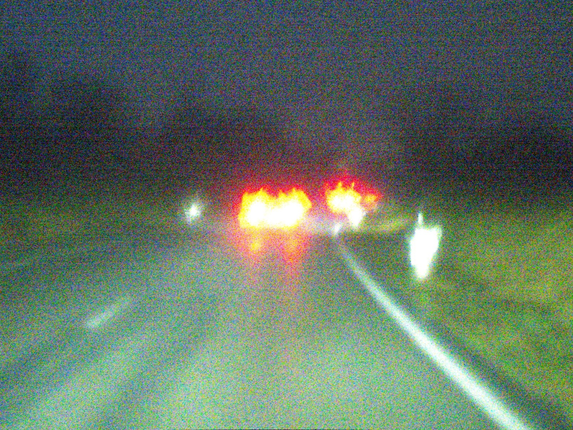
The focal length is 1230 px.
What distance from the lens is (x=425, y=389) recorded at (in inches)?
398

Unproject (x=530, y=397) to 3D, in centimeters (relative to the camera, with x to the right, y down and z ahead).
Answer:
(196, 146, 990)

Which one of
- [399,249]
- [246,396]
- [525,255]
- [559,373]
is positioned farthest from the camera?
[525,255]

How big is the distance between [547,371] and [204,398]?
3.38 m

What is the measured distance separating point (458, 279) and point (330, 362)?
33.2 feet

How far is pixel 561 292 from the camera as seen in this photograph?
21.3 meters

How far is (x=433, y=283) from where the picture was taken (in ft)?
70.6

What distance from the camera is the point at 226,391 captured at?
31.0ft

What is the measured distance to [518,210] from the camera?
33.7 meters

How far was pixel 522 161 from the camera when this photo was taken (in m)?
31.0

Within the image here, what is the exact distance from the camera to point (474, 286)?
859 inches

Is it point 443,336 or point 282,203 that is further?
point 282,203

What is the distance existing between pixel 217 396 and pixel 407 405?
4.72 ft

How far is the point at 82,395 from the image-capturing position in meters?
9.16

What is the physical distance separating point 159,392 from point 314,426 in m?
1.55

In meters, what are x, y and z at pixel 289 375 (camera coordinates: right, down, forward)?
(0.03, 1.36, 10.49)

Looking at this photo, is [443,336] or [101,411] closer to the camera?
[101,411]

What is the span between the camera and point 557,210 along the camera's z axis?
30496 mm

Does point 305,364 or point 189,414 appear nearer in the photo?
point 189,414

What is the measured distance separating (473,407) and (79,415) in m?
3.01

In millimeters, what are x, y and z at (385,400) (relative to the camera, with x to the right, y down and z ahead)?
(769, 1422, 9521)

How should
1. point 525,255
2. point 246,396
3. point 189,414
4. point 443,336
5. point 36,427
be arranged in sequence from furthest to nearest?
point 525,255
point 443,336
point 246,396
point 189,414
point 36,427

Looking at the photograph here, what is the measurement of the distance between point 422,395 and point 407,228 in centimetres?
1203
